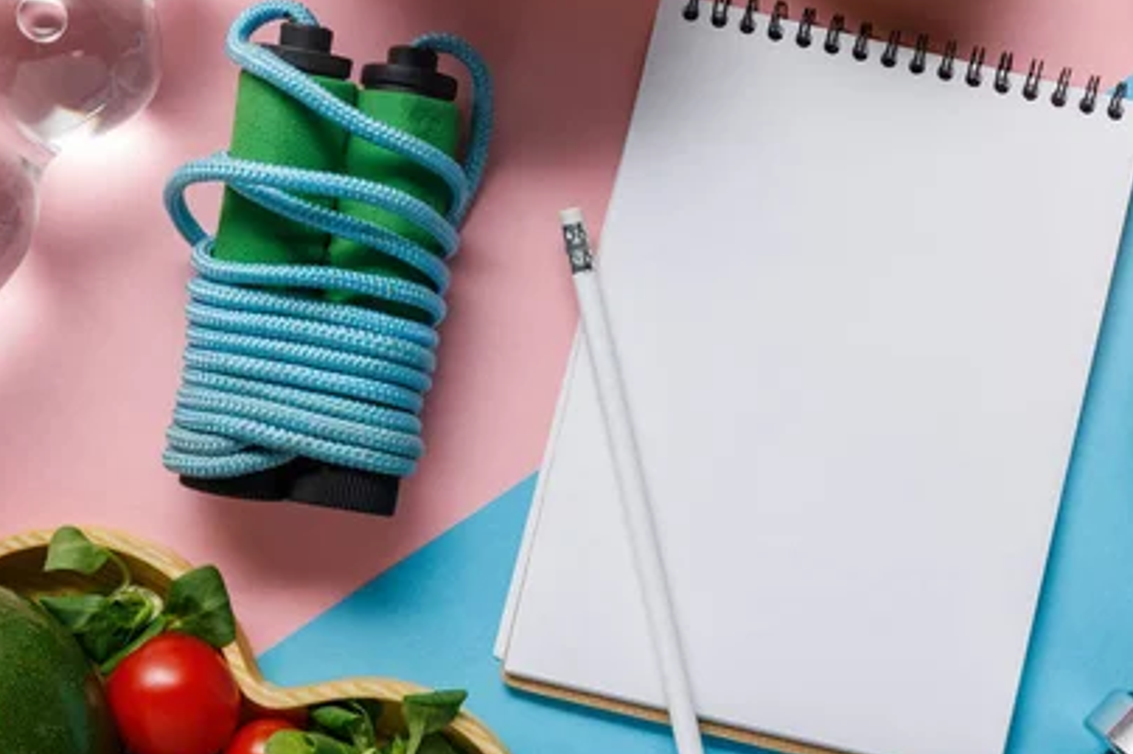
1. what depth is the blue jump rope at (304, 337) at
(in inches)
roughly 29.0 in
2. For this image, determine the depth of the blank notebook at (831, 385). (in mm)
roughly 788 mm
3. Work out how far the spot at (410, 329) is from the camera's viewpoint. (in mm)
roughly 745 mm
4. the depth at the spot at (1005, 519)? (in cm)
roughly 78.9 cm
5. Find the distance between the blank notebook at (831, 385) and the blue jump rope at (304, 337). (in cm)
roughly 16.3 cm
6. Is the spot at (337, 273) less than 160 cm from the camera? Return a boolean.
true
